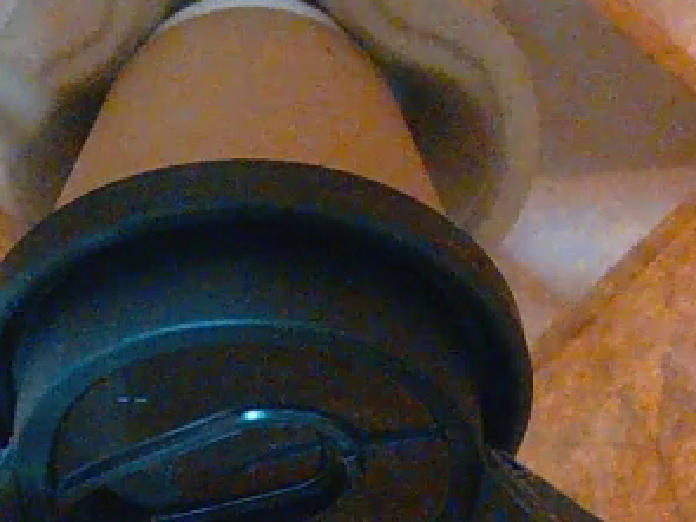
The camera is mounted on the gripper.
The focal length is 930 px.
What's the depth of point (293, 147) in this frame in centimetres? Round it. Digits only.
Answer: 15
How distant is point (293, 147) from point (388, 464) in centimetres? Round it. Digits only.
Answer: 5
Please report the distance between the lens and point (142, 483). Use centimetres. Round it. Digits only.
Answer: 13
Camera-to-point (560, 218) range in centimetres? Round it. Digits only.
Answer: 27
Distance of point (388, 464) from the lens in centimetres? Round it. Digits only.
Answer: 13
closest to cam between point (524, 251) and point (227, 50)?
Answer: point (227, 50)
